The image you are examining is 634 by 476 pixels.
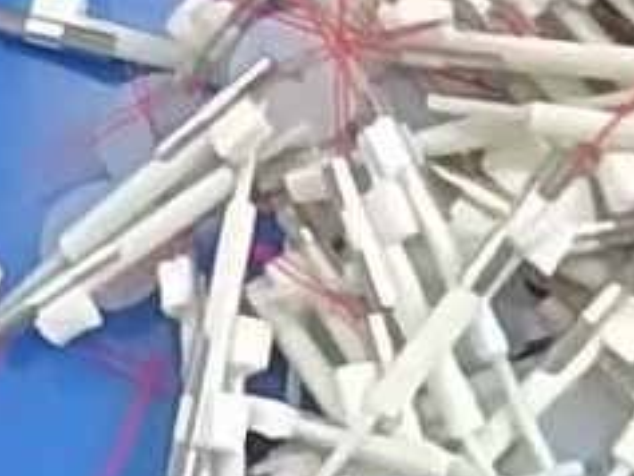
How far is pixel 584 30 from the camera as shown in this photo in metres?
0.261

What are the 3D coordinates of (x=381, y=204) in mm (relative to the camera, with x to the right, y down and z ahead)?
(9, -5, 249)

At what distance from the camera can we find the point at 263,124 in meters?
0.261

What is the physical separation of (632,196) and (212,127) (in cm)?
6.4

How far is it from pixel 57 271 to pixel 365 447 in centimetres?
5.9

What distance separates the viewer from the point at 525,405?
245mm

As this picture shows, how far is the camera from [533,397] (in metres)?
0.246

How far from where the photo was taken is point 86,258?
0.867 ft

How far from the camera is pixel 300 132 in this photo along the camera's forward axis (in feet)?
0.863

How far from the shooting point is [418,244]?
9.86 inches

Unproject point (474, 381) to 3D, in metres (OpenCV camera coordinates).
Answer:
(0.023, 0.021, 0.248)

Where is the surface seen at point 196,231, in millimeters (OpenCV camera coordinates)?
(-19, -1, 265)

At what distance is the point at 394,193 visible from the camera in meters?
0.249

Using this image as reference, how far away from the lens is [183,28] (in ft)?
0.898
